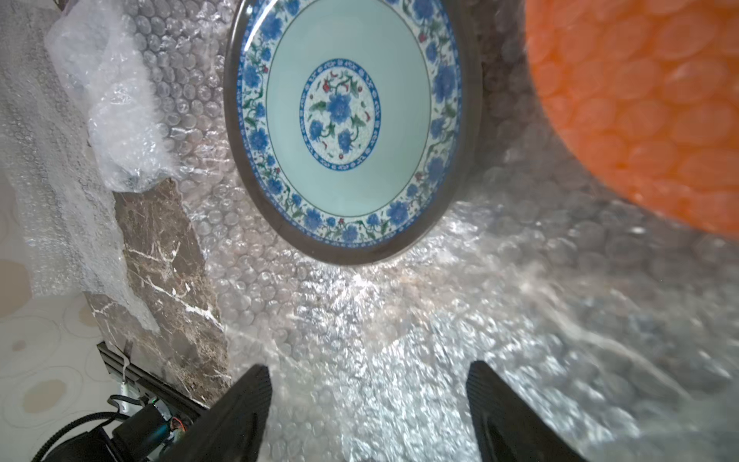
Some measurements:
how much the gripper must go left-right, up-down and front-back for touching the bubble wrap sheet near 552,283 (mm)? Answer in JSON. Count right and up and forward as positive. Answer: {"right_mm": 85, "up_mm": 13, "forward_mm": 35}
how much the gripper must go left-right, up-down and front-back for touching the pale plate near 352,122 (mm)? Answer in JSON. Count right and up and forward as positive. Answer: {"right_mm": -10, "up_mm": 73, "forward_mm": 92}
